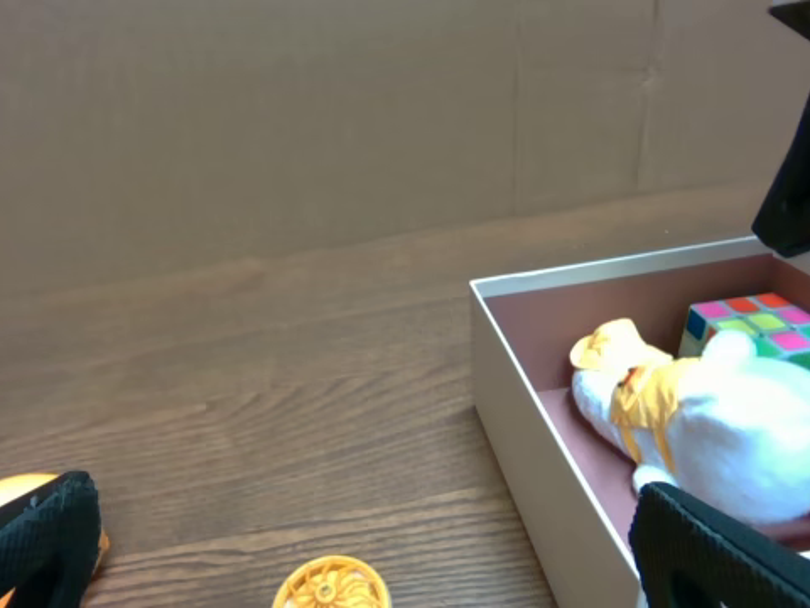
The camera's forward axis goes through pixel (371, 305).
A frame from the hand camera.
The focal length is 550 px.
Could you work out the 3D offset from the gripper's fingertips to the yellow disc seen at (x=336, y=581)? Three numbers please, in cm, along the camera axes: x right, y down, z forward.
[-1.4, 8.7, 14.4]
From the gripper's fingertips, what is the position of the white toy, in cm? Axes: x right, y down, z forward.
[15.3, 1.5, 13.9]
